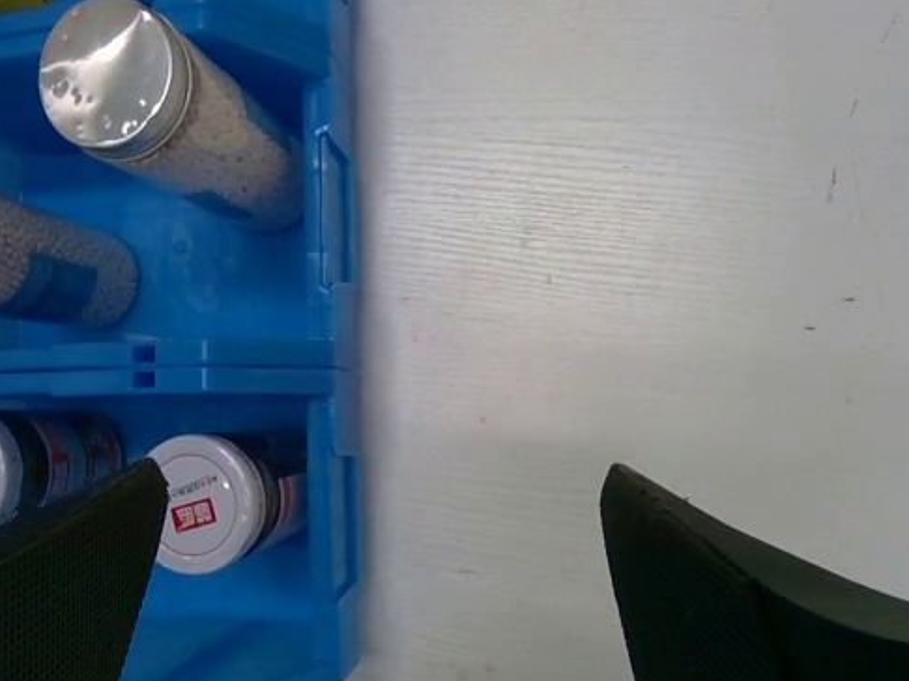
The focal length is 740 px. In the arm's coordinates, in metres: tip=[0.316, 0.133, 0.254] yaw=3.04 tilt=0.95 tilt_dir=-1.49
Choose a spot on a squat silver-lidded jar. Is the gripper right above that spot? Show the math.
Squat silver-lidded jar: pixel (131, 92)
Spot straight below the gripper: (514, 447)
Error right in the image ≈ -0.122 m
Error up in the image ≈ 0.132 m
Image right, in the arm's axes = (cos(yaw), sin(yaw)) = (cos(3.04), sin(3.04)) = (-0.995, 0.101)
Image up, in the arm's axes = (-sin(yaw), cos(yaw)) = (-0.101, -0.995)
Move = error right × image right + error up × image up = -0.122 × (-0.995, 0.101) + 0.132 × (-0.101, -0.995) = (0.108, -0.144) m
Target = tip + move = (0.316, 0.133) + (0.108, -0.144) = (0.424, -0.011) m
Distance to move = √(0.108² + (-0.144)²) = 0.180 m
Lined up (within 0.02 m)? 0.180 ≥ 0.02, so no
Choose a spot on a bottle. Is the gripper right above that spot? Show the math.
Bottle: pixel (238, 491)
Spot straight below the gripper: (514, 447)
Error right in the image ≈ -0.107 m
Error up in the image ≈ -0.018 m
Image right, in the arm's axes = (cos(yaw), sin(yaw)) = (cos(3.04), sin(3.04)) = (-0.995, 0.101)
Image up, in the arm's axes = (-sin(yaw), cos(yaw)) = (-0.101, -0.995)
Move = error right × image right + error up × image up = -0.107 × (-0.995, 0.101) + (-0.018) × (-0.101, -0.995) = (0.108, 0.007) m
Target = tip + move = (0.316, 0.133) + (0.108, 0.007) = (0.424, 0.140) m
Distance to move = √(0.108² + 0.007²) = 0.108 m
Lined up (within 0.02 m)? 0.108 ≥ 0.02, so no
